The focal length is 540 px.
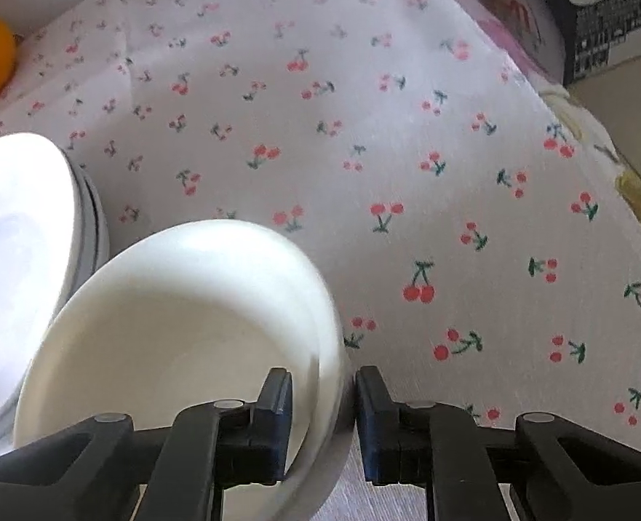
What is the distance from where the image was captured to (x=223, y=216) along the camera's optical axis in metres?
0.251

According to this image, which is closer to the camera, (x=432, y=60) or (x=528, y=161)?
(x=528, y=161)

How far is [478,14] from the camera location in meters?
0.270

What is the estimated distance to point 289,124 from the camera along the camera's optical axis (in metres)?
0.268

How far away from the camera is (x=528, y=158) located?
0.214 m

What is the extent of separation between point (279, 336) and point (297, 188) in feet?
0.372

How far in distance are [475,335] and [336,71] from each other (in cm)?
15.9

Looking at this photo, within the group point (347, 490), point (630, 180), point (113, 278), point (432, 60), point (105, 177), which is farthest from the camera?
point (105, 177)

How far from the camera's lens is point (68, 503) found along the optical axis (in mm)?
61

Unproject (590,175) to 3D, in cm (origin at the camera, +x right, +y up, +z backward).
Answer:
(11.1, 3.5, -20.3)

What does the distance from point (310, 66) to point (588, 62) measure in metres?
0.454

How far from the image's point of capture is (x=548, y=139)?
21.4 cm

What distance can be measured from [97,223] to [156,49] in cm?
16.2

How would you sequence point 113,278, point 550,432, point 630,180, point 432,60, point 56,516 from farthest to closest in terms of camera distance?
point 432,60
point 630,180
point 113,278
point 550,432
point 56,516

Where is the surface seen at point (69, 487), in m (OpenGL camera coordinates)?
(-0.035, -0.032, -0.065)

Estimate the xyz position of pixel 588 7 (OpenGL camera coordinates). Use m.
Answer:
(0.289, 0.272, -0.490)

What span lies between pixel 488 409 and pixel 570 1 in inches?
19.11

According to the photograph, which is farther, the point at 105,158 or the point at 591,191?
the point at 105,158

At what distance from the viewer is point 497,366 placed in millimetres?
184

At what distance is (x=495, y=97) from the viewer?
232 millimetres

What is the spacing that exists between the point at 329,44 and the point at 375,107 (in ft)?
0.200

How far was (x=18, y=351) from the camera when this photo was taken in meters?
0.230

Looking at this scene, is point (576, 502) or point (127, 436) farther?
point (127, 436)
